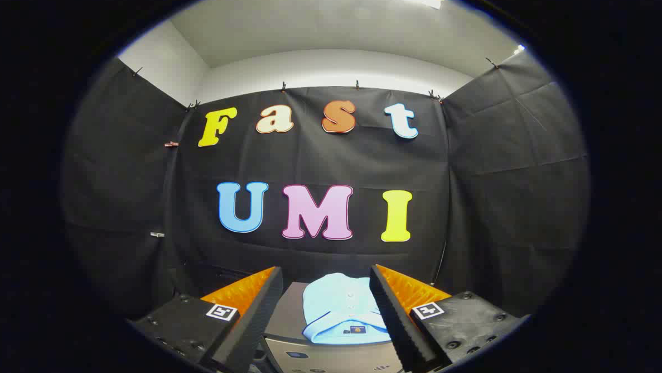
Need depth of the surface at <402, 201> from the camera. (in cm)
91 cm.

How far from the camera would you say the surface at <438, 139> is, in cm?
100 cm.

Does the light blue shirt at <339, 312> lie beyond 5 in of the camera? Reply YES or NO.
YES.

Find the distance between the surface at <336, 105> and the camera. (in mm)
1043 mm.

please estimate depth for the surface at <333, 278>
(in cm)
47 cm.

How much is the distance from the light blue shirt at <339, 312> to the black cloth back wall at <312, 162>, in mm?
812 mm.

